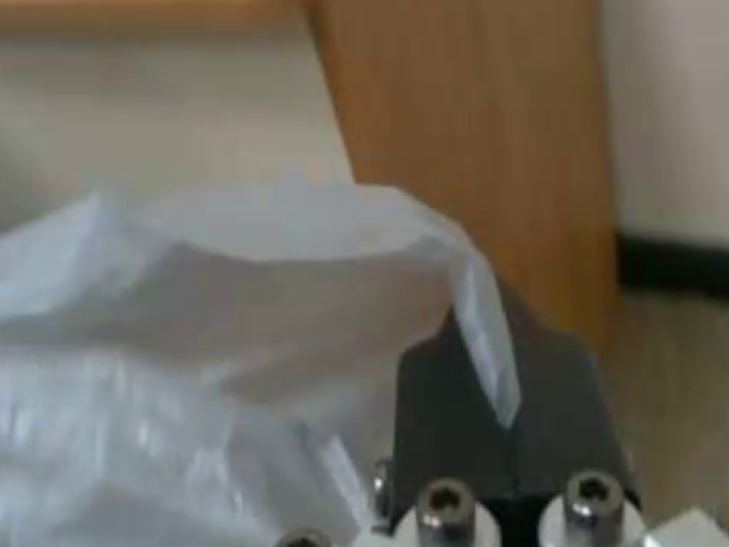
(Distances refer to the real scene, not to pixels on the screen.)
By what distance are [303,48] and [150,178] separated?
0.488 ft

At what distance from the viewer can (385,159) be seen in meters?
0.36

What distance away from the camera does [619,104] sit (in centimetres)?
64.5

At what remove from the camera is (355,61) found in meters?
0.33

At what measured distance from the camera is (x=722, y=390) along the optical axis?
25.04 inches

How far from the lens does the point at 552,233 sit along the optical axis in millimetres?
562

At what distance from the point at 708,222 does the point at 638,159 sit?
7.9cm

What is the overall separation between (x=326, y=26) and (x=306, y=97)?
0.03 m

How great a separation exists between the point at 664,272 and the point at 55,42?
0.56m

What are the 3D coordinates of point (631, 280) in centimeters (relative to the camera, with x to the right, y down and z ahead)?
(27.0, 0.5, 73.1)

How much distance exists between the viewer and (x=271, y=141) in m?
0.37

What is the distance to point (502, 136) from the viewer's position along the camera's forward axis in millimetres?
469

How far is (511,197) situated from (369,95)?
17.5 centimetres

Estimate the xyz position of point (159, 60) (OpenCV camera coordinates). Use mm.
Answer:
(-99, -78, 371)

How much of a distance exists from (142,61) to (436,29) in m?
0.15

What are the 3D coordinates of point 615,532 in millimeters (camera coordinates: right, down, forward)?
(31, 24, 91)

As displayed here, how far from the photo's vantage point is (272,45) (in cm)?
32.9

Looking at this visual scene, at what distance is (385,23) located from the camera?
0.35 meters
